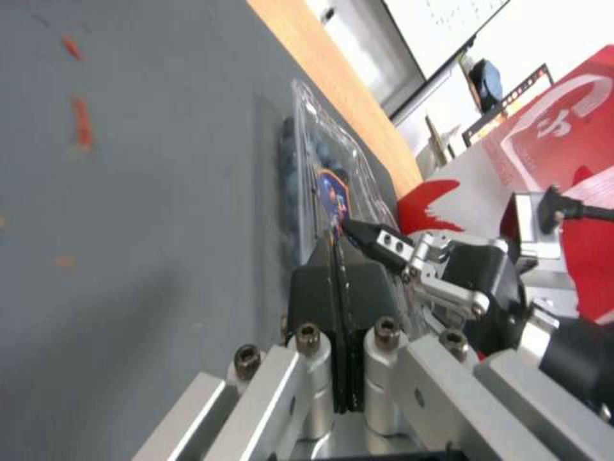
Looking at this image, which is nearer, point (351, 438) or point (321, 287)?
point (321, 287)

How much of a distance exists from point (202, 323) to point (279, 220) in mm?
94

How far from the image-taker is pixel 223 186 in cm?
19.6

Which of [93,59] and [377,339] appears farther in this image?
[93,59]

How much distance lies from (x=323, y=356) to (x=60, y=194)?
0.11 metres

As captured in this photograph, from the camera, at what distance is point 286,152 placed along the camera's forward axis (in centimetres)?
27.0

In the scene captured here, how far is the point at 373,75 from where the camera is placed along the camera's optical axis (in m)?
2.64

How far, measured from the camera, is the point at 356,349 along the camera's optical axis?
0.09 m

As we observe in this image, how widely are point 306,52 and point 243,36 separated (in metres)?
0.16

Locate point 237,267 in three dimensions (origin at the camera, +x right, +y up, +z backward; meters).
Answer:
(-0.039, -0.014, -0.179)

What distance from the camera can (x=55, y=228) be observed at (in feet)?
0.38

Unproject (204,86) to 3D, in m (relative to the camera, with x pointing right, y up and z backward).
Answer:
(-0.072, 0.079, -0.222)

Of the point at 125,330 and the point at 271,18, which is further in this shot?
the point at 271,18

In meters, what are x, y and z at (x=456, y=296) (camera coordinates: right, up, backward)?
(0.088, -0.027, -0.181)

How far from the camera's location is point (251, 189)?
21.7 centimetres

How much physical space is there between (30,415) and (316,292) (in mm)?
91

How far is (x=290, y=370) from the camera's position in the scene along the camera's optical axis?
7.6cm

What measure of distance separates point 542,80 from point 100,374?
1.57 meters

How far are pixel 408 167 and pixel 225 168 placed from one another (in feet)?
1.92

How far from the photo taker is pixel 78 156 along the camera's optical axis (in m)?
0.13

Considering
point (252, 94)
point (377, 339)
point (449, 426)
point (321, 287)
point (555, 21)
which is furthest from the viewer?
point (555, 21)

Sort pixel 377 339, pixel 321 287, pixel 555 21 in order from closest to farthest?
pixel 377 339 < pixel 321 287 < pixel 555 21

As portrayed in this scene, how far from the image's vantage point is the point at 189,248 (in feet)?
0.52
